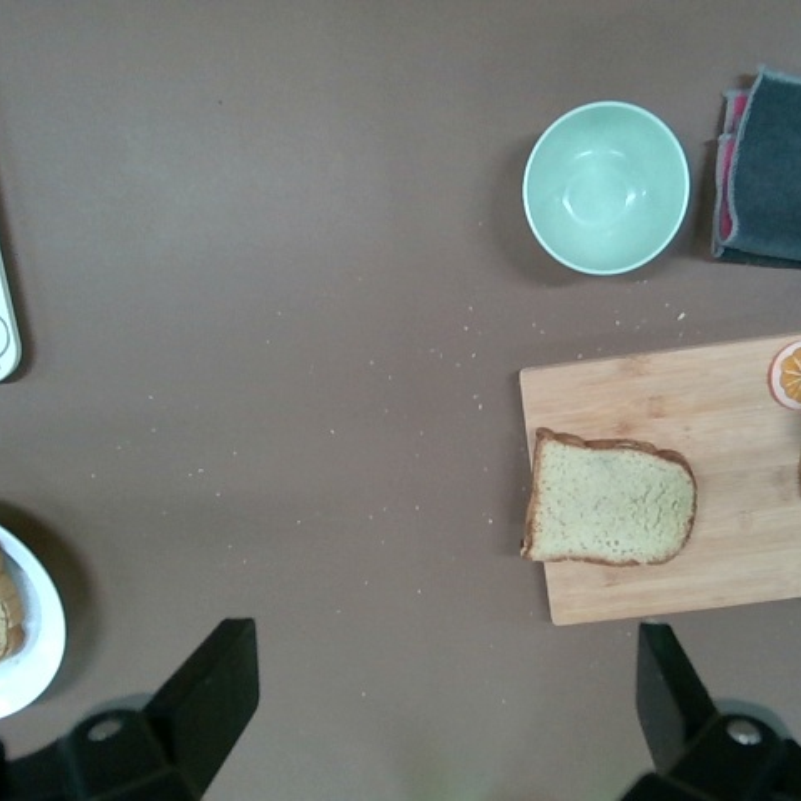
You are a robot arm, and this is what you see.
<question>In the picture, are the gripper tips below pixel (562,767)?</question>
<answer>Nope</answer>
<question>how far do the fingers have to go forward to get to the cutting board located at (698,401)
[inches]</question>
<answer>14.9 inches</answer>
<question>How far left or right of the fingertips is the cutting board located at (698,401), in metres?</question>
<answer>0.183 metres to the right</answer>
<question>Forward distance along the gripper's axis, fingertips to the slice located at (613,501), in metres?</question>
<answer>0.376 metres</answer>
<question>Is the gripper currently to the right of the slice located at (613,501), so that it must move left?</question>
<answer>Nope</answer>
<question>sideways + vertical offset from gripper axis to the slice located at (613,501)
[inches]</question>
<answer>4.5 inches to the right, 2.6 inches down</answer>
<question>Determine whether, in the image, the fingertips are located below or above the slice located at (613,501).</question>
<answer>Below</answer>
